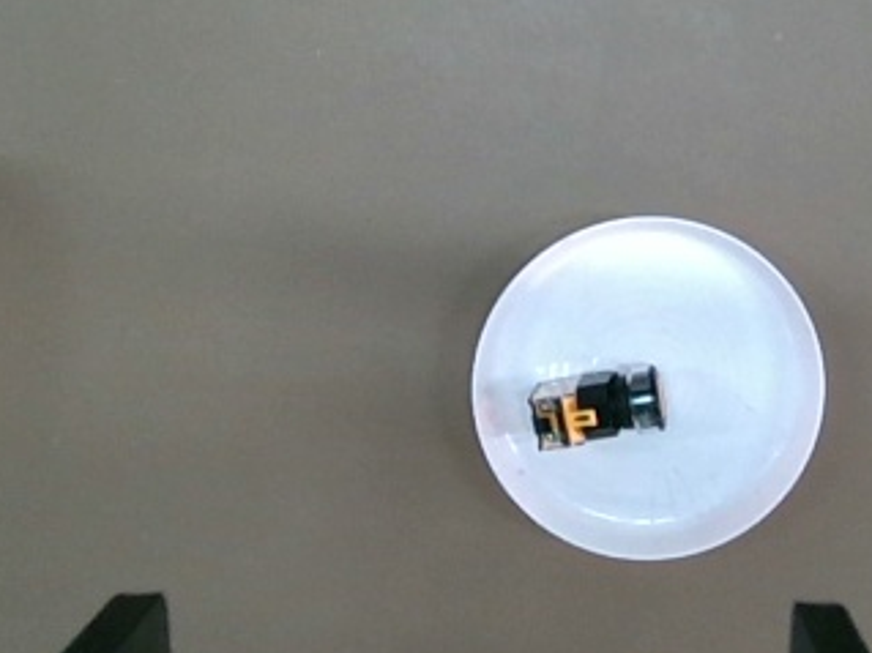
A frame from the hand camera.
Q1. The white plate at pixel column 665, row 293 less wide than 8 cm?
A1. no

